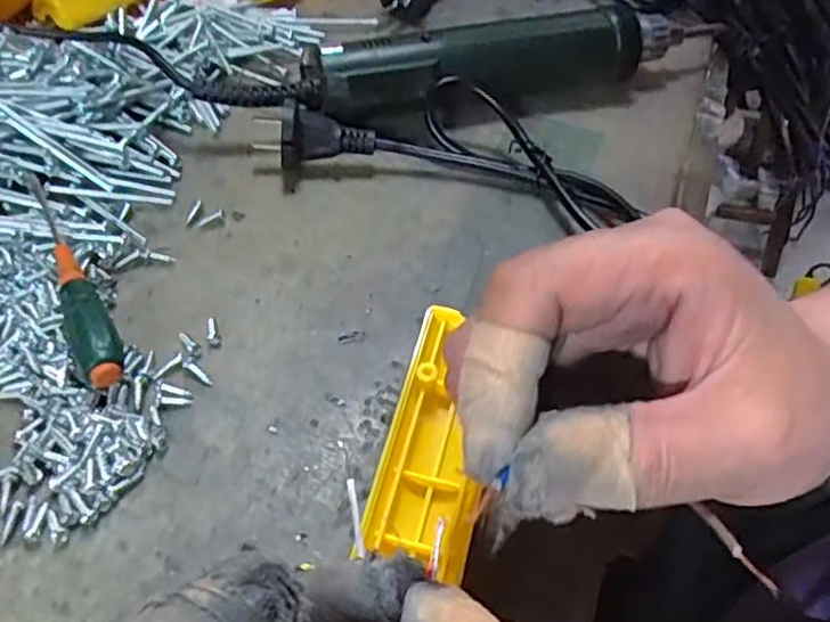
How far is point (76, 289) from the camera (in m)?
0.294
